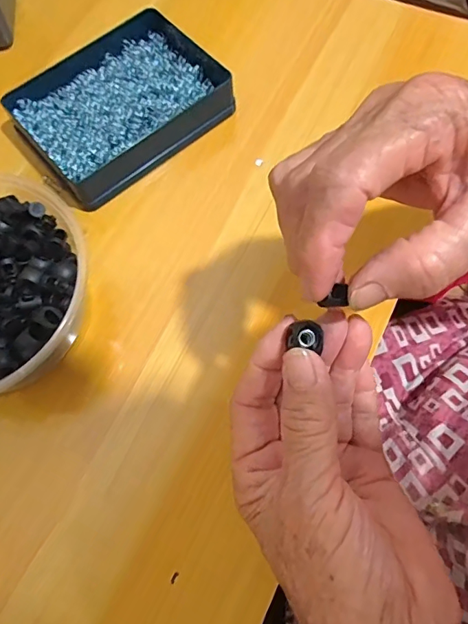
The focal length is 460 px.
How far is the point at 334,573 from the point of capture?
0.521 feet

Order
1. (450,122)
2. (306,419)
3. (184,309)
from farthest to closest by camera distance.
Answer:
(184,309)
(306,419)
(450,122)

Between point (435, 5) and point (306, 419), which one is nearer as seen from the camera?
point (306, 419)

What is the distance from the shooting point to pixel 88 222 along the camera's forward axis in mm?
342

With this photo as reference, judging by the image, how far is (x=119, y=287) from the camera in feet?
1.043

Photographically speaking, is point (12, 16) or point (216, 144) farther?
point (12, 16)

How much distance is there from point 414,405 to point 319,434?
0.171 m

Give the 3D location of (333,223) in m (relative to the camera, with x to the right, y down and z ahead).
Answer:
(0.034, -0.030, 0.159)

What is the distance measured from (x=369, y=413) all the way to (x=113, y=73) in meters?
0.324

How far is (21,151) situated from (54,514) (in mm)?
272

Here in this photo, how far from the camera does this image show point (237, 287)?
31.2 cm

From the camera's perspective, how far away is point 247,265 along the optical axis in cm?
31.5

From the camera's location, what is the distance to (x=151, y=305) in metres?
0.315

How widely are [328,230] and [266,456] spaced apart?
10.4 cm

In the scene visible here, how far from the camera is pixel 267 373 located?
0.676ft

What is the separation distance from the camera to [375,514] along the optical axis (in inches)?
7.75

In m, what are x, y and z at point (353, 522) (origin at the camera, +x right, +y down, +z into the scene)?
(0.043, 0.076, 0.167)

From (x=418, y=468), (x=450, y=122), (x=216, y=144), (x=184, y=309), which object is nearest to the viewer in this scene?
(x=450, y=122)

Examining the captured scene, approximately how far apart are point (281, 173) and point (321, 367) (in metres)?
0.082

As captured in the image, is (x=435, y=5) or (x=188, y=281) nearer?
(x=188, y=281)

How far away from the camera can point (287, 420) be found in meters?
0.185

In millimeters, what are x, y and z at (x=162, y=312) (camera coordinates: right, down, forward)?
(-49, 1, 314)

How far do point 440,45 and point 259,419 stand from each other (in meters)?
0.395
